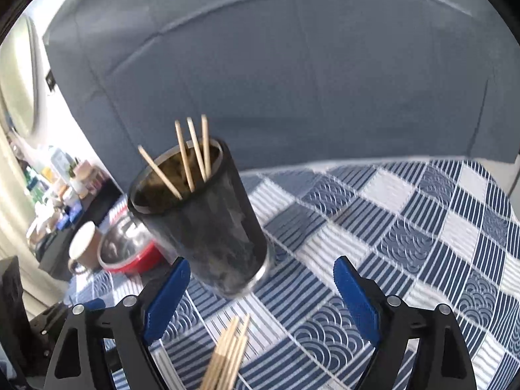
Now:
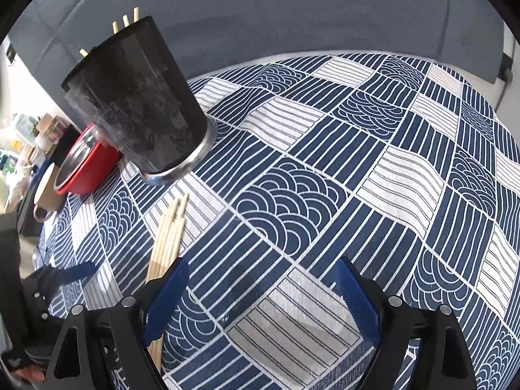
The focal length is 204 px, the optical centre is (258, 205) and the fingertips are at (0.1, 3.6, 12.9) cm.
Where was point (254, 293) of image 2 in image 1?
out of view
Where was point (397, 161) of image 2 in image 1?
[420, 297]
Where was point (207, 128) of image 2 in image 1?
[268, 253]
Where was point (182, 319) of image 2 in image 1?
out of view
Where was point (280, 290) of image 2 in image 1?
out of view
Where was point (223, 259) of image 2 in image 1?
[281, 371]
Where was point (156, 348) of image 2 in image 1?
out of view
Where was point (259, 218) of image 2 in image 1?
[311, 344]
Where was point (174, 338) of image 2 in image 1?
out of view
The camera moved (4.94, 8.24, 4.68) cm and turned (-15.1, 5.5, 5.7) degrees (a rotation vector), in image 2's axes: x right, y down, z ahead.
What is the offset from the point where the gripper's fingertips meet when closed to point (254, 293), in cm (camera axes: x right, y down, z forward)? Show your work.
Match in image 1: out of view, so can't triangulate
Depth ~ 13.9 cm
Right of the camera ~ -0.3 cm
Down from the camera ~ 6.4 cm
From the fingertips = (right, down, depth) - fingertips = (-0.3, 6.4, 13.9) - (0.1, 3.6, 12.9) = (-0.4, 2.8, 1.0) cm
Between the fingers? no
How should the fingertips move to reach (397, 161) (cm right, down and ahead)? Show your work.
Match in image 1: (420, 297)
Lens distortion: too large to triangulate
Depth ~ 15.6 cm
Right of the camera ~ 13.0 cm
Down from the camera ~ -4.1 cm
From the fingertips = (right, down, depth) - fingertips = (13.0, -4.1, 15.6) - (0.1, 3.6, 12.9) = (12.9, -7.7, 2.7) cm
Between the fingers? no
